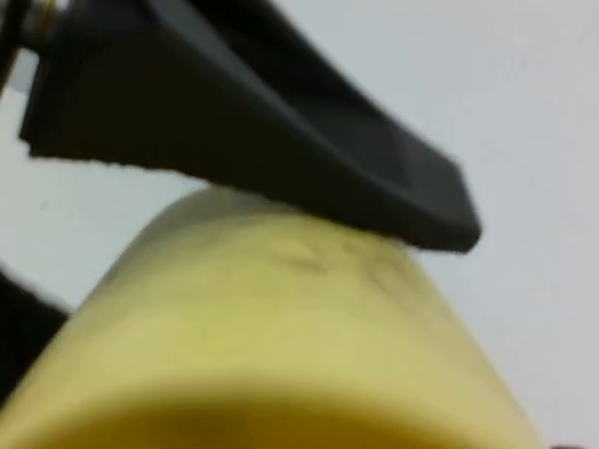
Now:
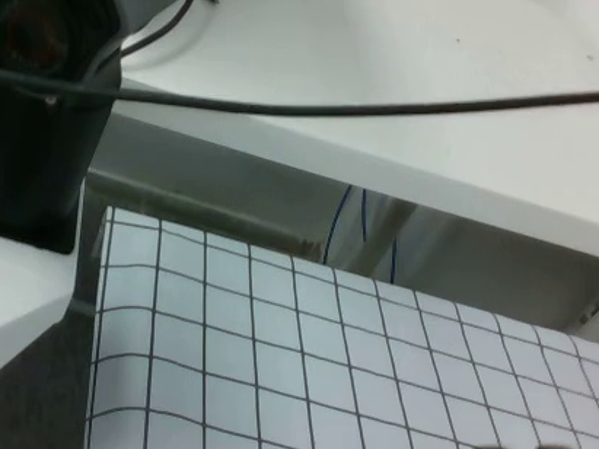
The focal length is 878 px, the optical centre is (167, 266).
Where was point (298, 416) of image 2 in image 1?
out of view
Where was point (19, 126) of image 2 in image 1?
out of view
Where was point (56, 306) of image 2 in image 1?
out of view
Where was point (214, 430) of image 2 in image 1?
out of view
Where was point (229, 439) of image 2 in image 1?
out of view
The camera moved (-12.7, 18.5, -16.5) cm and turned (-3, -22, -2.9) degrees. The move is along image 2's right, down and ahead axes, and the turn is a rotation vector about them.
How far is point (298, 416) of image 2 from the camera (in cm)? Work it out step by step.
Same point in image 1: out of view, so can't triangulate
Depth by eye ~ 61.9 cm
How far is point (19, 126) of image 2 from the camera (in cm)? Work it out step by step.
Same point in image 1: out of view, so can't triangulate
Depth by eye ~ 44.9 cm
